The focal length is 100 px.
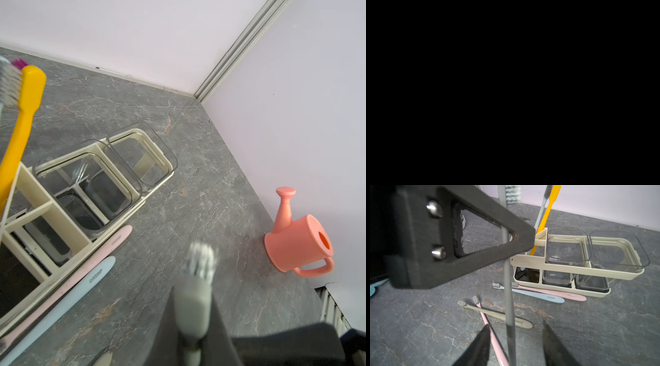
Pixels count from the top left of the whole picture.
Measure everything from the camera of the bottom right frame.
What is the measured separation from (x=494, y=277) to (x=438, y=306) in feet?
0.539

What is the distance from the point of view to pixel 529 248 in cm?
7.4

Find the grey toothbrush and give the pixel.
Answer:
(507, 281)

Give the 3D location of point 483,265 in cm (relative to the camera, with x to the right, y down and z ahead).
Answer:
(-1.9, -0.4, 6.0)

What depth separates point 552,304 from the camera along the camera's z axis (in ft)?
0.806

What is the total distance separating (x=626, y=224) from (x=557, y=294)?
386mm

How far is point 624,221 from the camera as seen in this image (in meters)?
0.371

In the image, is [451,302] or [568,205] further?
[568,205]

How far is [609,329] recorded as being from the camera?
20.8 cm

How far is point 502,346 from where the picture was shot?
21.2cm

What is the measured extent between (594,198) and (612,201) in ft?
0.189

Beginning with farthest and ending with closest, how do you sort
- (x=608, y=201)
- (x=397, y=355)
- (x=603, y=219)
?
(x=603, y=219) → (x=608, y=201) → (x=397, y=355)

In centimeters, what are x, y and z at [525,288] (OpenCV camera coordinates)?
(2.7, 3.8, 26.8)

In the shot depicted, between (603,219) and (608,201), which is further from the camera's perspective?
(603,219)

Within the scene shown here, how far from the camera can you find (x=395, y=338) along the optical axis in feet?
0.796

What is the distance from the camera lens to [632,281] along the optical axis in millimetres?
255

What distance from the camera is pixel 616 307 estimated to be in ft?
0.750

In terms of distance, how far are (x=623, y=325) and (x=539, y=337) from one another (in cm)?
17.5
